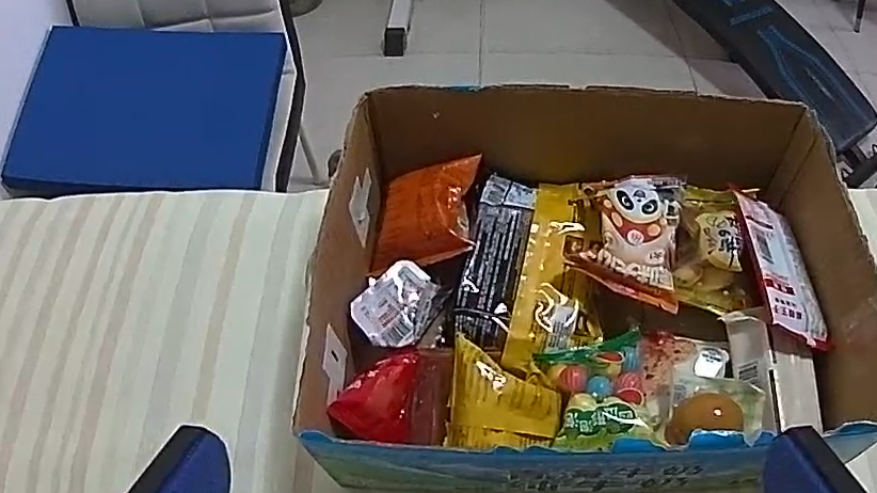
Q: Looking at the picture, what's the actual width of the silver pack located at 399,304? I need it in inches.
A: It measures about 1.9in.
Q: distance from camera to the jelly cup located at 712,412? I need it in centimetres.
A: 35.7cm or so.
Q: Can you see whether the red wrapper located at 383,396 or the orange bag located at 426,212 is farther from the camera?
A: Farther: the orange bag
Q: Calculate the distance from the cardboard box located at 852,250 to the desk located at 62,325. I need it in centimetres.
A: Roughly 56.7cm.
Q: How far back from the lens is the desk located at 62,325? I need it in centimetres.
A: The depth is 44.6cm.
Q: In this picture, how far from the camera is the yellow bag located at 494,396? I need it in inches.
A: It's about 13.8in away.
